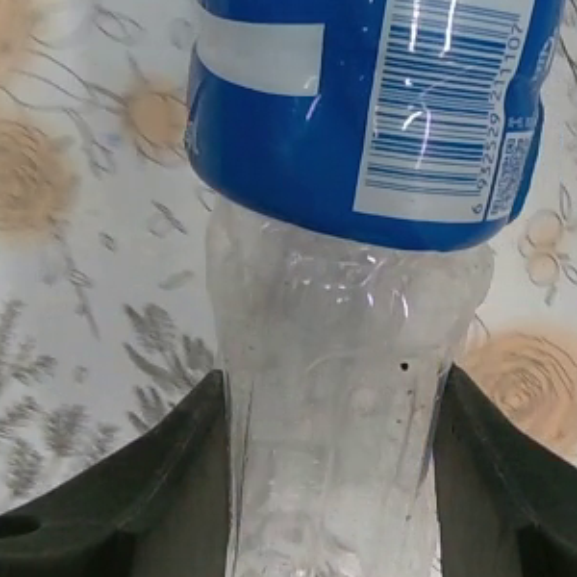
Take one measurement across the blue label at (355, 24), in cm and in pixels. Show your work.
Physical size ≈ 5.1 cm
Edge pixels: (202, 14), (553, 38)
Size in the image = √((553 - 202)² + (38 - 14)²) = 352 px
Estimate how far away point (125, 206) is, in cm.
18.5
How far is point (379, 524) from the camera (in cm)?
14.1
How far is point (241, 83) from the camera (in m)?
0.107
